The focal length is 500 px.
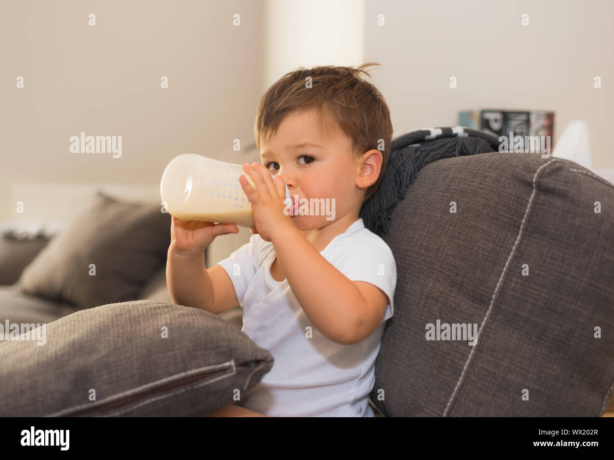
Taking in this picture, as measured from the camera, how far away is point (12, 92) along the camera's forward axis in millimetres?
2885

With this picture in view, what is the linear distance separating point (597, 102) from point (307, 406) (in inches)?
91.7

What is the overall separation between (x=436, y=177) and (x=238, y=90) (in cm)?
242

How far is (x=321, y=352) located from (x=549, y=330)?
0.38 metres

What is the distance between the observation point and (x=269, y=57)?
9.41 feet

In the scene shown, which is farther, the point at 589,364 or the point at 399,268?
the point at 399,268

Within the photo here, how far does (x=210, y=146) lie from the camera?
3.07 metres

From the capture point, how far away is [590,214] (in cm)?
63

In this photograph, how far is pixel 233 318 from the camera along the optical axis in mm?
1406

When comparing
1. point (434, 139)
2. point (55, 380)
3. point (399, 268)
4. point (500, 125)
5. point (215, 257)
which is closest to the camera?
point (55, 380)

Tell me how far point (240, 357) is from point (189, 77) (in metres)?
2.66

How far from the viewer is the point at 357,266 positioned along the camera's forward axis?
2.65 feet

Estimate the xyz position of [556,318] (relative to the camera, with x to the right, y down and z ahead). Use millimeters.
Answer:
(315, 112, 634)

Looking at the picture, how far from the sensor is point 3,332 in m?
1.64

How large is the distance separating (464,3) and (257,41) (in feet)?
4.56

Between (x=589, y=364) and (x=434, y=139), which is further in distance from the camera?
(x=434, y=139)

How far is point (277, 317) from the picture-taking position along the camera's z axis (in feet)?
3.03

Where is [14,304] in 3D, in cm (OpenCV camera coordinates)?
(-111, 28, 192)

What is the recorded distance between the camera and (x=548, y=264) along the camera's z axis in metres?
0.65

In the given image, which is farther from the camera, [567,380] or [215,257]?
[215,257]

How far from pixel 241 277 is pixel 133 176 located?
2.18 m

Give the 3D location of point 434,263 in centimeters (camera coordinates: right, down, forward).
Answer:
(20, 5, 79)

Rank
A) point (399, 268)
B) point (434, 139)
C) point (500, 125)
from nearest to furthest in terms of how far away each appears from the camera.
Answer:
point (399, 268) < point (434, 139) < point (500, 125)
